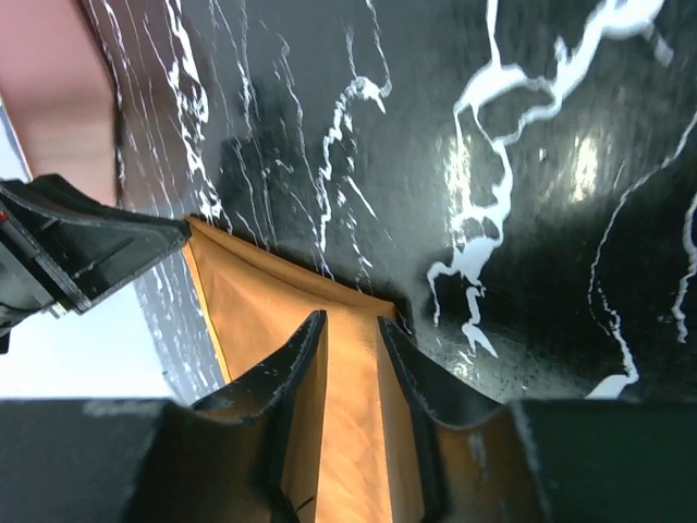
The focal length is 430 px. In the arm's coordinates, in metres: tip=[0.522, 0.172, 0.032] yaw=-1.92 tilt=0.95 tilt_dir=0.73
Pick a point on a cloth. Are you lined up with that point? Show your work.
Cloth: at (257, 296)
Going straight down, the gripper lands at: (390, 301)
Error right in the image ≈ -0.101 m
Error up in the image ≈ -0.042 m
Image right, in the arm's axes = (cos(yaw), sin(yaw)) = (cos(-1.92), sin(-1.92)) = (-0.342, -0.940)
Image up, in the arm's axes = (-sin(yaw), cos(yaw)) = (0.940, -0.342)
Move = error right × image right + error up × image up = -0.101 × (-0.342, -0.940) + (-0.042) × (0.940, -0.342) = (-0.005, 0.109) m
Target = tip + move = (0.522, 0.172) + (-0.005, 0.109) = (0.517, 0.281) m
Distance to move = √((-0.005)² + 0.109²) = 0.109 m
Lined up (within 0.02 m)? 0.109 ≥ 0.02, so no
